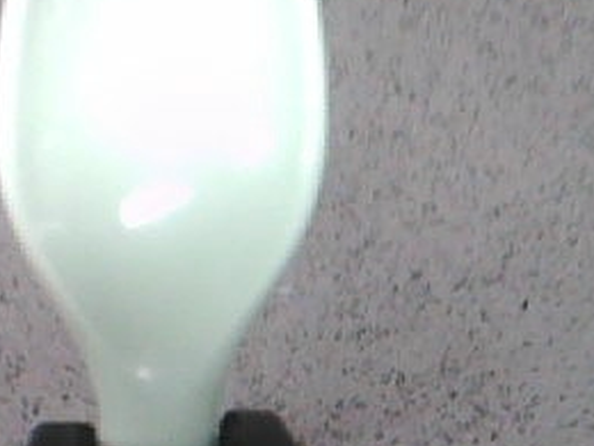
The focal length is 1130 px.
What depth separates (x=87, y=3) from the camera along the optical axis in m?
0.119

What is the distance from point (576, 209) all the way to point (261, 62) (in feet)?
0.927

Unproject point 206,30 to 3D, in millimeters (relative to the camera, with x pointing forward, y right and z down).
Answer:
(119, -9, -20)

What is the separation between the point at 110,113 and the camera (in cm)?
12.0

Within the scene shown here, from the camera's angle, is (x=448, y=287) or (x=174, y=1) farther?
(x=448, y=287)

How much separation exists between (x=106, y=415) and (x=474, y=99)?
0.299m

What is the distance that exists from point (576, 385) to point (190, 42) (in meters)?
0.267

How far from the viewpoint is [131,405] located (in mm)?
119

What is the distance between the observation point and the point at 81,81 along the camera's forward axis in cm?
11.9

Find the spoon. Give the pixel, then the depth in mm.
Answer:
(161, 99), 119 mm

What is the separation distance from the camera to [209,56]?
11.9 cm

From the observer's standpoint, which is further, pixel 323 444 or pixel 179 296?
pixel 323 444

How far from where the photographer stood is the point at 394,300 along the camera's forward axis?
36.7 centimetres

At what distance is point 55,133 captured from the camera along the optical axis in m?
0.120

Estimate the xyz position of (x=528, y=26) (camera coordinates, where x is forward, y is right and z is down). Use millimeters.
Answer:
(417, 81, -70)

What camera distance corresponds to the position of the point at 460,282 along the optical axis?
0.371 m

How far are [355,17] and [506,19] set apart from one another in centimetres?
5.3

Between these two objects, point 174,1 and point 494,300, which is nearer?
point 174,1
